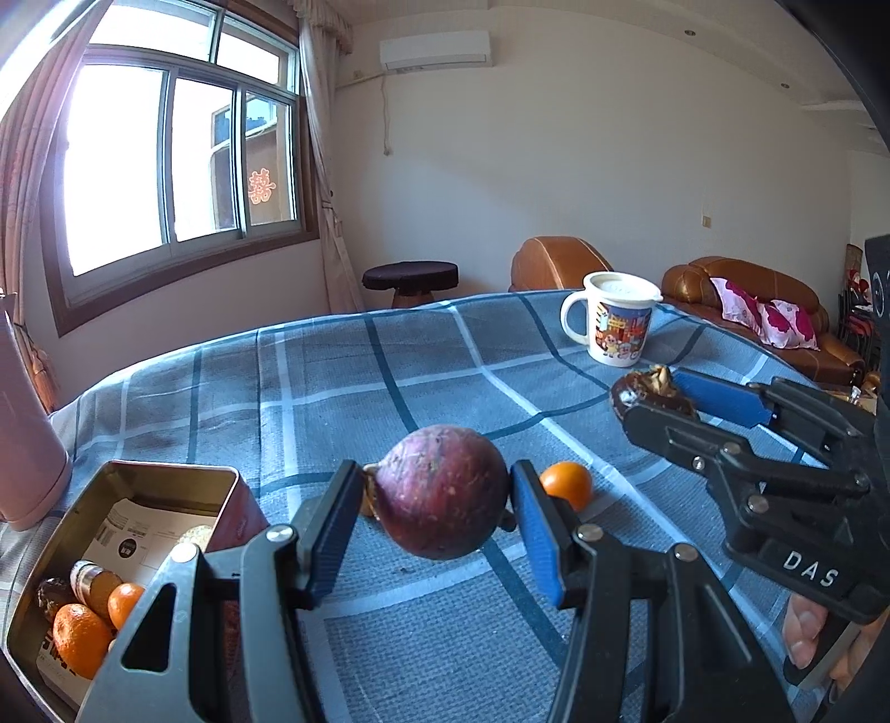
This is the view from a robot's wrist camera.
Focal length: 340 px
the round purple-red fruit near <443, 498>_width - 4.8 cm
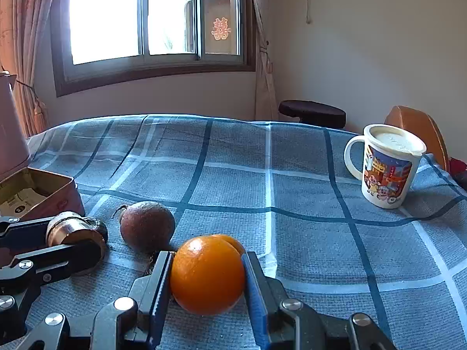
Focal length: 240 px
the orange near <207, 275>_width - 3.3 cm
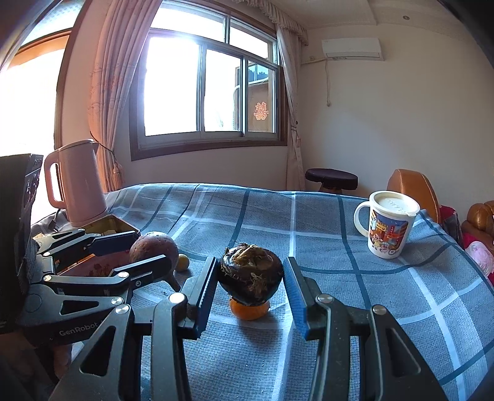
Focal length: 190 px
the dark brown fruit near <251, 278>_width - 4.0 cm
